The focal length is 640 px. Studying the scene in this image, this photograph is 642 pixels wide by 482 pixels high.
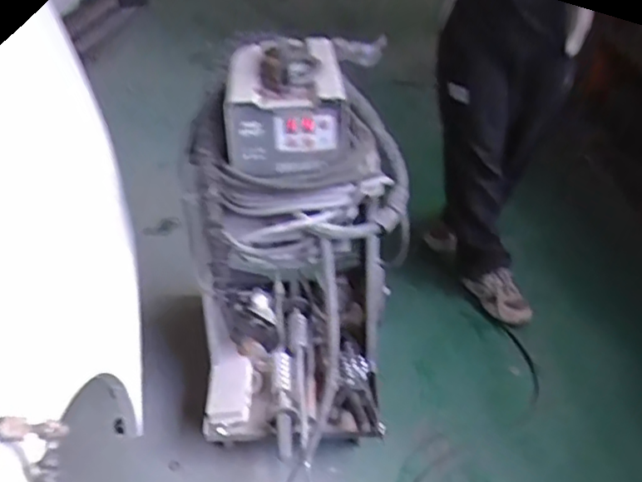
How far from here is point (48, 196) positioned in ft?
4.379

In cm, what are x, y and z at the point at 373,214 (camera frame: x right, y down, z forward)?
(11.8, -6.0, 143.2)

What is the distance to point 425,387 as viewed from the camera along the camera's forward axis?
5.587 feet

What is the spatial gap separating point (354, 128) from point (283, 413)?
2.228 feet

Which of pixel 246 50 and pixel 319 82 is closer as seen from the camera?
pixel 319 82

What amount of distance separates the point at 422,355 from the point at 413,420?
0.599 feet

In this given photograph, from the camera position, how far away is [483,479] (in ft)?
5.089

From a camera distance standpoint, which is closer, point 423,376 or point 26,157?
point 26,157

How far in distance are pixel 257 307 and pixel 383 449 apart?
47.5 cm

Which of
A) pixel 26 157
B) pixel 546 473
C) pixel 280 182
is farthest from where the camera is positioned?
pixel 546 473

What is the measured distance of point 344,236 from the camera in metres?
1.187

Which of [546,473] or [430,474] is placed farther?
[546,473]

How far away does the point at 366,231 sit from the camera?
1.200 metres

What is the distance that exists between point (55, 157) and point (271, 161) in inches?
19.70

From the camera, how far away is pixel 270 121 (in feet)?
3.988

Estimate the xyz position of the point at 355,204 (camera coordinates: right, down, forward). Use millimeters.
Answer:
(67, -71, 1247)

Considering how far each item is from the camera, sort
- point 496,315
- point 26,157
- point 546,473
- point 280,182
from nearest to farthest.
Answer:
point 280,182 → point 26,157 → point 546,473 → point 496,315

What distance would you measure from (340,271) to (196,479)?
0.721 metres

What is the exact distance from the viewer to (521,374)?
1773 millimetres

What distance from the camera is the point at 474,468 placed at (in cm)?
154.7

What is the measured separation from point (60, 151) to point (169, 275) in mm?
815

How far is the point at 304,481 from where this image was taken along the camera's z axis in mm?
1403

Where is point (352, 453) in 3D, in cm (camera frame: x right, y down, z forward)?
(7.7, 52.2, 157.0)
